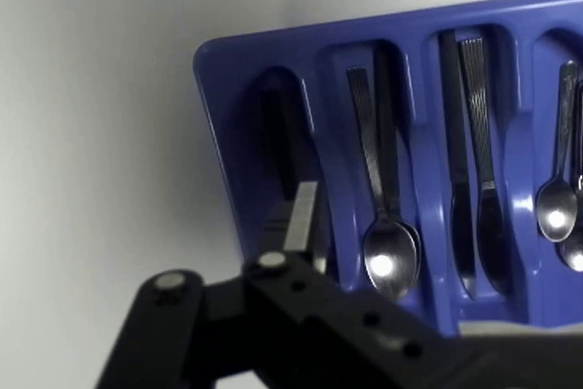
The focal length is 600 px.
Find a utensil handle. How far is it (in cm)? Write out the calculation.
Location: (355, 73)
Opposite edges: (355, 67), (386, 216)
Size in pixels = √((386 − 355)² + (216 − 67)²) = 152 px
Actual size ≈ 11.2 cm
Distance = focal length × actual size / size in pixels = 600 × 11.2 / 152 = 44.2 cm
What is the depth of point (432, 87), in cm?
39.0
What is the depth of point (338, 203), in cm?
43.8
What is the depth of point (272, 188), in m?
0.44
